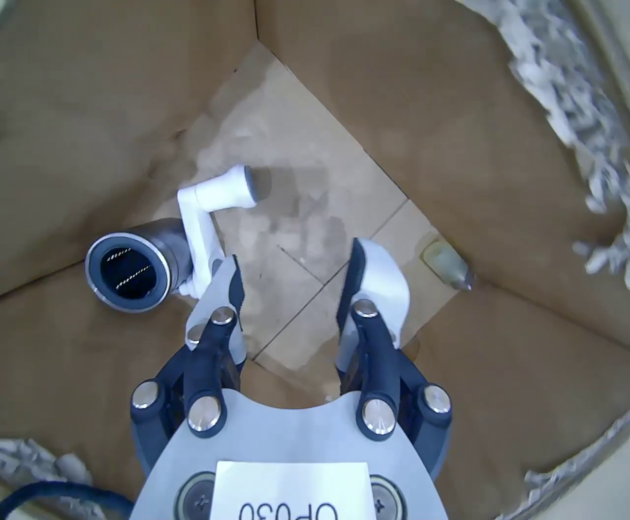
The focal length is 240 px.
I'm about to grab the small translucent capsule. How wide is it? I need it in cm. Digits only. 2.8
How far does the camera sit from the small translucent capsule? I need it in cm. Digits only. 20.9
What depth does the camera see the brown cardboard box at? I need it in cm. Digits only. 10.2
